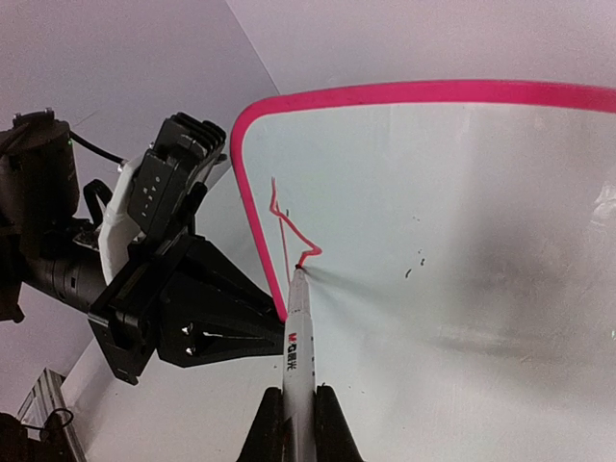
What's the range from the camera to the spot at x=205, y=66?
55.2 centimetres
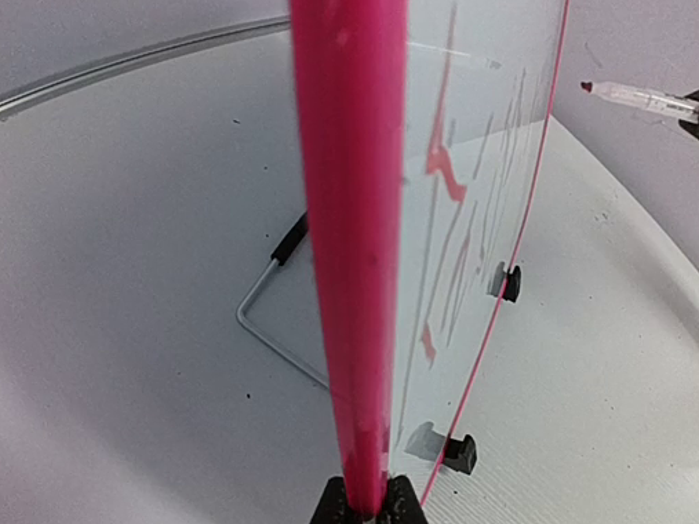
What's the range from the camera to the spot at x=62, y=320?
23.6 centimetres
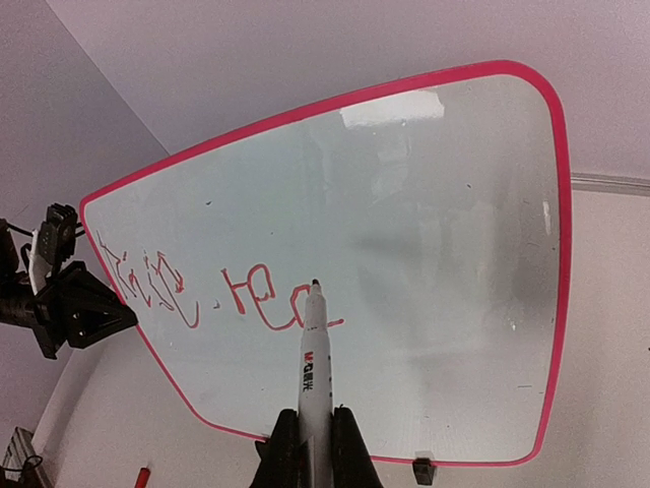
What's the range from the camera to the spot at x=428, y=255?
16.4 centimetres
